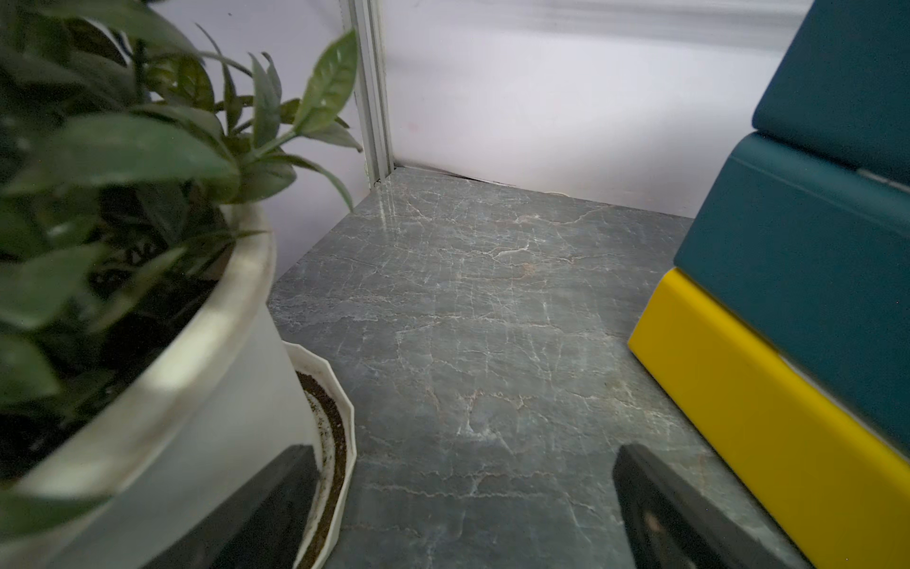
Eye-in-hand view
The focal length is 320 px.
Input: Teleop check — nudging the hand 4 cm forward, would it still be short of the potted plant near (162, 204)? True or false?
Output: false
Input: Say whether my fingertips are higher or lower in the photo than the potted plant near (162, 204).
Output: lower
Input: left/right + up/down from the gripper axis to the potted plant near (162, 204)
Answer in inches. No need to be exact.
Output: 3 in to the left, then 3 in up
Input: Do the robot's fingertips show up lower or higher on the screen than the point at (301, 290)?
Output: lower
